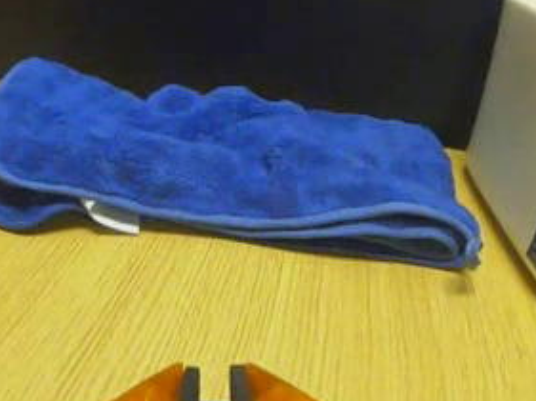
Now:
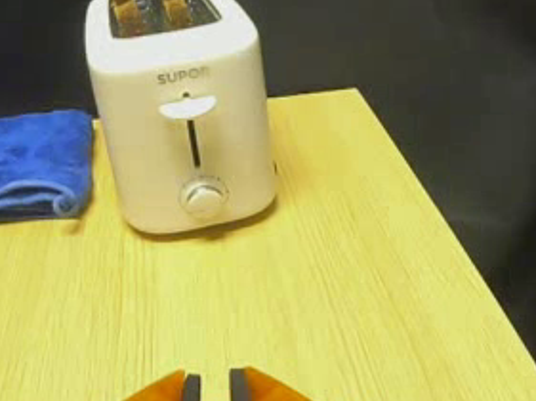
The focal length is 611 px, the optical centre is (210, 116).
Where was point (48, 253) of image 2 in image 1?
[432, 314]
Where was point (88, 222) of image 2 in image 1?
[477, 280]
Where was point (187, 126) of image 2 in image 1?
out of view
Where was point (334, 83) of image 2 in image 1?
out of view
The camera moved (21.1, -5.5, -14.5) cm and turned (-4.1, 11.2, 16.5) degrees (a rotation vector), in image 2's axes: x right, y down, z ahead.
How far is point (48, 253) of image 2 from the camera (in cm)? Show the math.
Same point in image 1: (432, 314)
Lens distortion: too large to triangulate
Depth ≈ 45.8 cm
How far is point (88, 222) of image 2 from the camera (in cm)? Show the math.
Same point in image 1: (477, 280)
Lens distortion: too large to triangulate
Depth ≈ 49.4 cm
